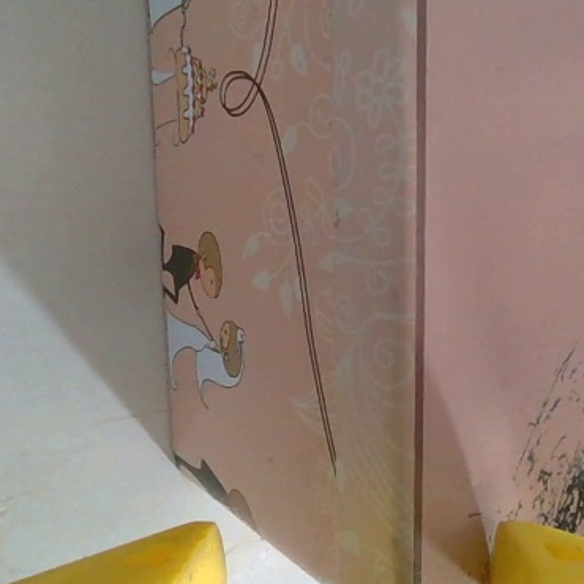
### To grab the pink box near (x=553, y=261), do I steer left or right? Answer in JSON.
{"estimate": "right"}

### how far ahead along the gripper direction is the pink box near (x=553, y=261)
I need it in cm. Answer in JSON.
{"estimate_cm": 1.8}

